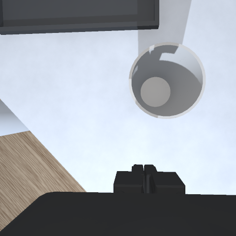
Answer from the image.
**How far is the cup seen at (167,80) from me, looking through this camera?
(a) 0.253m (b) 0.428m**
(a) 0.253m

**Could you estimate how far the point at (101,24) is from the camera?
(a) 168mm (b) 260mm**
(b) 260mm

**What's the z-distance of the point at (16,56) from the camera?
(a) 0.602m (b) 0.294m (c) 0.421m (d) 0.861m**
(b) 0.294m

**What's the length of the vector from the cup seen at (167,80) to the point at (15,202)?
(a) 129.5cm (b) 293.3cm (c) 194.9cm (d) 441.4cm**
(a) 129.5cm

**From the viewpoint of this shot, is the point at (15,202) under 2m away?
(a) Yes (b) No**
(a) Yes

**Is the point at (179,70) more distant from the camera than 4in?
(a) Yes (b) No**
(a) Yes

